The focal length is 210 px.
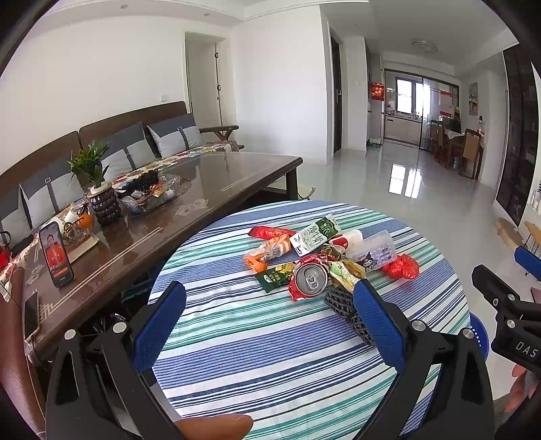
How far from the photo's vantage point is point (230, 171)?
888 mm

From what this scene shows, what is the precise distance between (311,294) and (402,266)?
0.189 meters

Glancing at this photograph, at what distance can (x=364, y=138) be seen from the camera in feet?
10.821

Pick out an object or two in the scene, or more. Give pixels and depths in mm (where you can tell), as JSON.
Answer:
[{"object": "clear plastic box", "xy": [374, 252]}, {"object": "long dark coffee table", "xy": [135, 230], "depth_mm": 511}, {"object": "potted plant", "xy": [96, 190], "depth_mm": 497}, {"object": "phone", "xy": [56, 254]}, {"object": "green-white milk carton", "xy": [314, 235], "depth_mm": 428}, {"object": "sofa", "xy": [120, 143], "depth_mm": 1370}]

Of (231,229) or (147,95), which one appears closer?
(231,229)

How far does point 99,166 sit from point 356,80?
3911mm

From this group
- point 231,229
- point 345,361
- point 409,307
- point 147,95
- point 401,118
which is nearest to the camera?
point 345,361

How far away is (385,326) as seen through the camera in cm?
6.9

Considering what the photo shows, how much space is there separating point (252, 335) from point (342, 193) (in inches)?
70.53

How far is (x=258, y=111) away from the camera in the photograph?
8.622 feet

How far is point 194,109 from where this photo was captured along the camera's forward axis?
2.934 meters

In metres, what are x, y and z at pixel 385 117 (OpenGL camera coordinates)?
(3.089, 2.935, -4.371)

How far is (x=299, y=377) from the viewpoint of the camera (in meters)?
0.219

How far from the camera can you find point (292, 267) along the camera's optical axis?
384 mm

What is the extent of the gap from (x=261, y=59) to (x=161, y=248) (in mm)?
2902

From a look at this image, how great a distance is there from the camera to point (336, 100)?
2953mm

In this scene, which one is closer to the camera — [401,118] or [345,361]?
[345,361]

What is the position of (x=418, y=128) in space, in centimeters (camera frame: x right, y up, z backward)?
(394.4, 263.9, -401.4)
